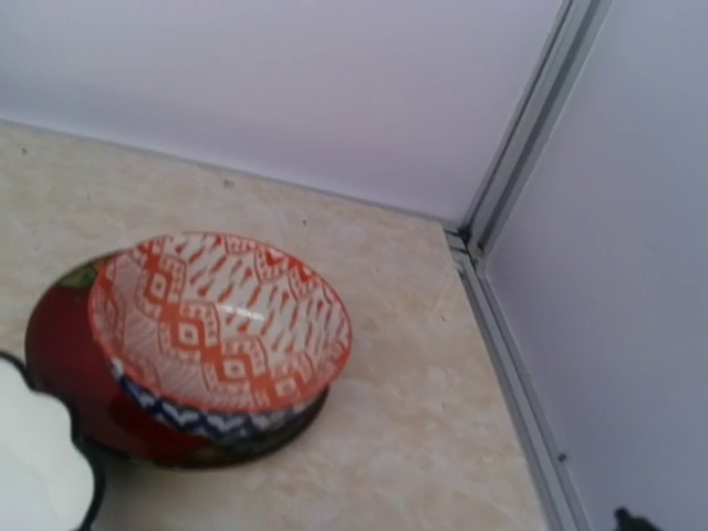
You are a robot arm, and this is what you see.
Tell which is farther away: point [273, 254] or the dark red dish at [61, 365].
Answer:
Point [273, 254].
